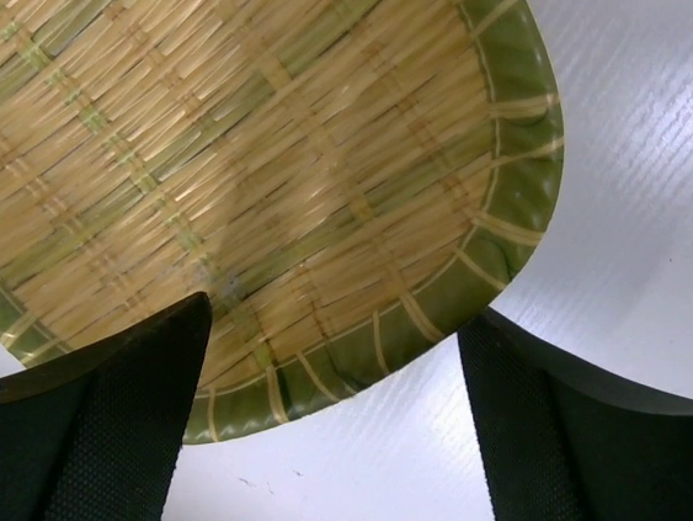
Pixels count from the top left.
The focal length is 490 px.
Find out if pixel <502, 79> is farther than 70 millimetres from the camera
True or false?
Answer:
true
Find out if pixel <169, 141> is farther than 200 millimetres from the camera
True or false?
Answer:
false
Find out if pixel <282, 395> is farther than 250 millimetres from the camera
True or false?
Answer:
false
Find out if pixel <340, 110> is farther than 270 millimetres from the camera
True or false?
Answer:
false
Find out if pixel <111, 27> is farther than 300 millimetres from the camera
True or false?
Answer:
false
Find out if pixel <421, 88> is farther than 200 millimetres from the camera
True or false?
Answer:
false
